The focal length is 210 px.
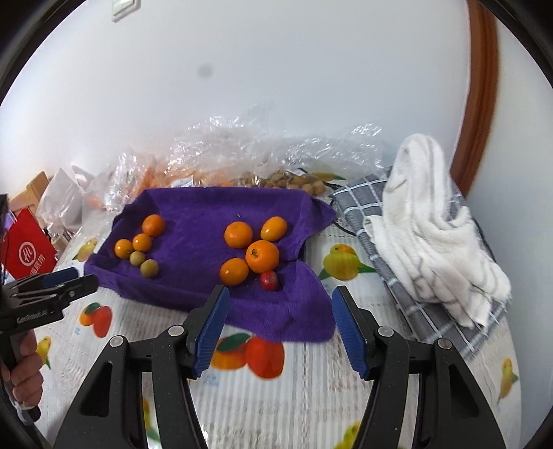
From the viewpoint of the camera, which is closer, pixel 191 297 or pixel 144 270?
pixel 191 297

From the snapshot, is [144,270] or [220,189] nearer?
[144,270]

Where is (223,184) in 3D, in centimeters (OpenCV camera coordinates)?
(-10.2, -9.0, 36.5)

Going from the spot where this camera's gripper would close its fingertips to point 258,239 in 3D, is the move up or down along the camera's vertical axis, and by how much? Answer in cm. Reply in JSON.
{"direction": "up", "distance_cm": 3.1}

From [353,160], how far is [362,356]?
303mm

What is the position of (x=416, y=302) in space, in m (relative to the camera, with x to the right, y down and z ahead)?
(0.159, 0.078, 0.202)

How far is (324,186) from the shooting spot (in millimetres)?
381

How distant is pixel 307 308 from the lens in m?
0.20

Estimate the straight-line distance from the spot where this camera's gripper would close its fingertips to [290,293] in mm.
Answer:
113

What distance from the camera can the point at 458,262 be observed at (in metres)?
0.18

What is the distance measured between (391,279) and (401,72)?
0.40m

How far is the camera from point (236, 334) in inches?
8.56

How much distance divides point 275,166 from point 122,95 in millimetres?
439

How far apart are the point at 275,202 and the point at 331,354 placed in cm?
24.4

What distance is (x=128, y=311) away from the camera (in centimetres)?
22.9

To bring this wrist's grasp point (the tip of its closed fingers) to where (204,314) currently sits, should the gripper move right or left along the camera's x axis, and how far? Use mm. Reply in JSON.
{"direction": "left", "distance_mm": 34}

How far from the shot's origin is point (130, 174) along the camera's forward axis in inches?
14.53

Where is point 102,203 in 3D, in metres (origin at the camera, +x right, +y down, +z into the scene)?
(-0.422, -0.075, 0.371)

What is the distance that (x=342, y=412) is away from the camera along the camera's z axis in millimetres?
149

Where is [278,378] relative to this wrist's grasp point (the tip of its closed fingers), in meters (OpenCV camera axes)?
(-0.004, 0.109, 0.053)

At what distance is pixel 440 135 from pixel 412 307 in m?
0.42

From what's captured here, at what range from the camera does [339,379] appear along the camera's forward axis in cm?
17.6

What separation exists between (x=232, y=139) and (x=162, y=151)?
17.9 centimetres

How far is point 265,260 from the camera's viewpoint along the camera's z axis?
25.0cm

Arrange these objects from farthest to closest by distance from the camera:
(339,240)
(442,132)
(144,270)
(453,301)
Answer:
1. (442,132)
2. (339,240)
3. (144,270)
4. (453,301)

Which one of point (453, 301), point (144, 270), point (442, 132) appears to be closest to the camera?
point (453, 301)
